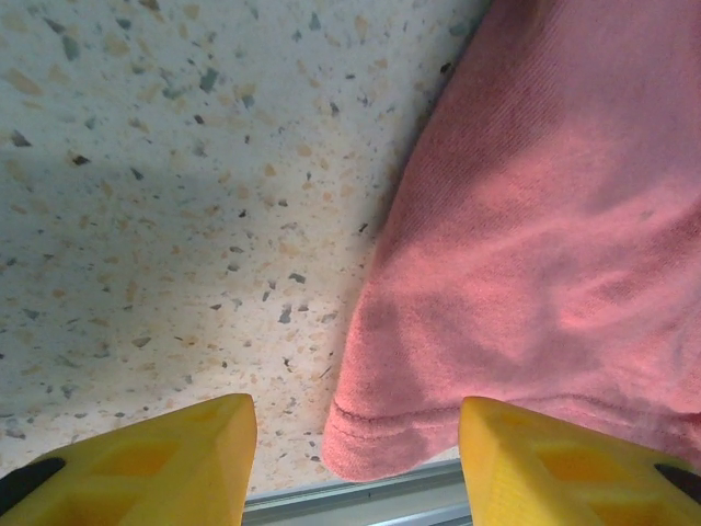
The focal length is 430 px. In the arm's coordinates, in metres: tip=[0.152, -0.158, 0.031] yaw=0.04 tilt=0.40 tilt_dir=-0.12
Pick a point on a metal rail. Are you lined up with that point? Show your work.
Metal rail: pixel (362, 495)
Spot straight below the gripper: (320, 349)
Offset right in the picture ≈ 0.013 m
Offset up in the picture ≈ -0.077 m
Picture right, in the arm's axes = (cos(yaw), sin(yaw)) = (cos(0.04), sin(0.04)) = (0.999, 0.040)
Picture up, in the arm's axes = (-sin(yaw), cos(yaw)) = (-0.040, 0.999)
Move = offset right × picture right + offset up × picture up = 0.013 × (0.999, 0.040) + (-0.077) × (-0.040, 0.999) = (0.016, -0.076) m
Target = tip + move = (0.152, -0.158) + (0.016, -0.076) = (0.168, -0.234) m
Length of the move = √(0.016² + (-0.076)²) = 0.078 m
Lined up (within 0.02 m)? 0.078 ≥ 0.02, so no
